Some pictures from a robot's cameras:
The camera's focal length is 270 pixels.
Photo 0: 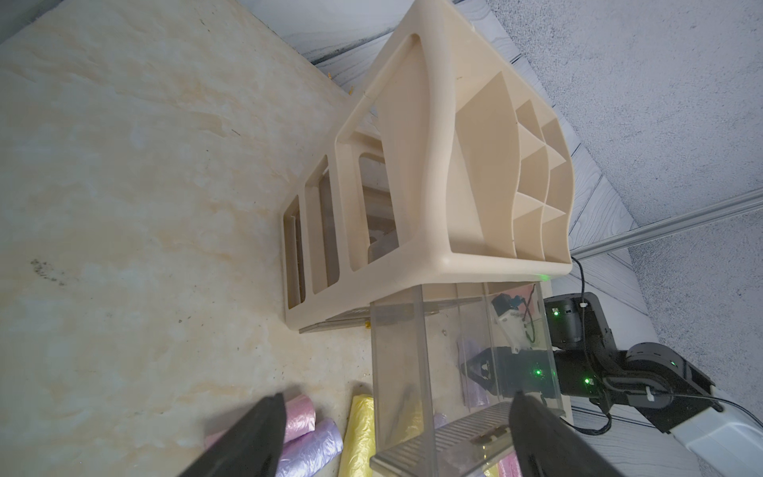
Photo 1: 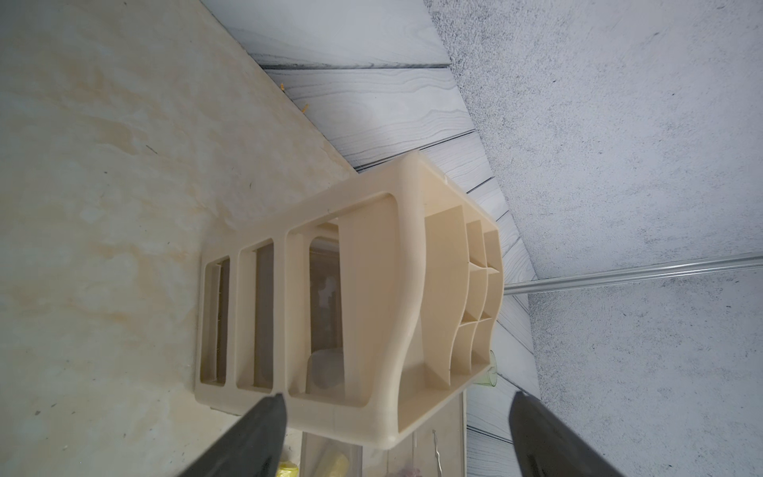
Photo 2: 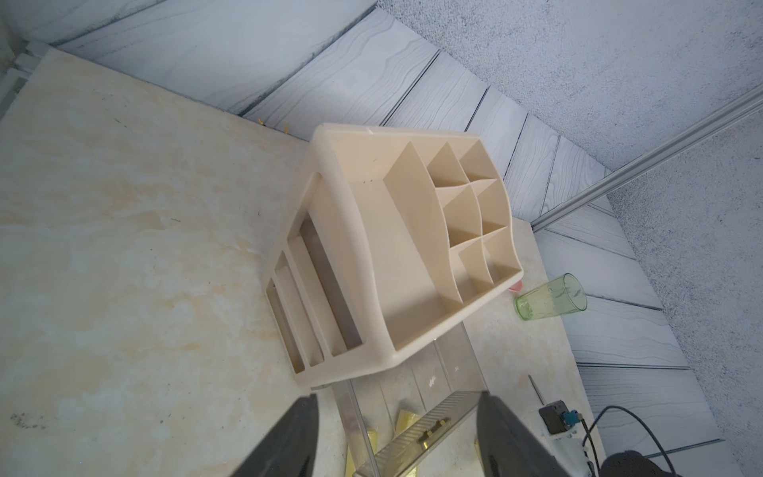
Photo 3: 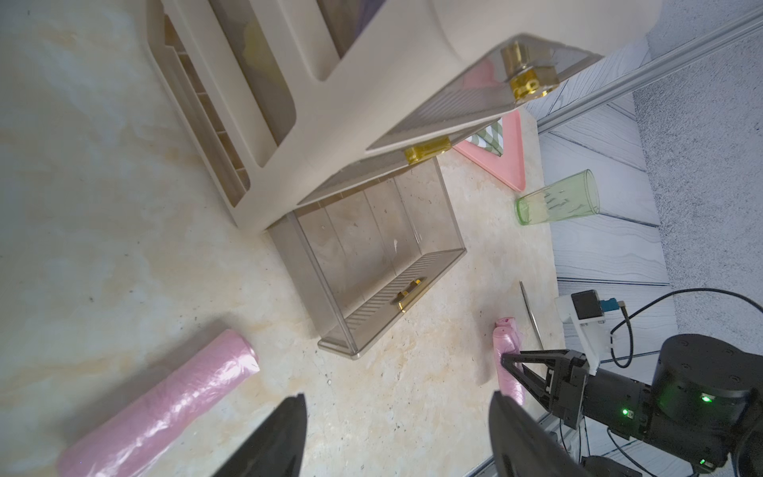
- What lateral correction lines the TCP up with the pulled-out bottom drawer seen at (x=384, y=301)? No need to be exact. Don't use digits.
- left by six millimetres
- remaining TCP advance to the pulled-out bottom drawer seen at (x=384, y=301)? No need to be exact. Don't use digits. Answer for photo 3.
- one hundred fifty-nine millimetres
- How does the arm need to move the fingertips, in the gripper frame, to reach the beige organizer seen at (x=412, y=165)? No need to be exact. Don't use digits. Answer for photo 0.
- right by fourteen millimetres, then up by fifty-seven millimetres, then forward by one hundred fourteen millimetres
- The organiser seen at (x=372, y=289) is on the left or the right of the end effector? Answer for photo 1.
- left
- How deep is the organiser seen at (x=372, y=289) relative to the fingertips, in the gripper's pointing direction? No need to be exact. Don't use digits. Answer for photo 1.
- seventy-six millimetres
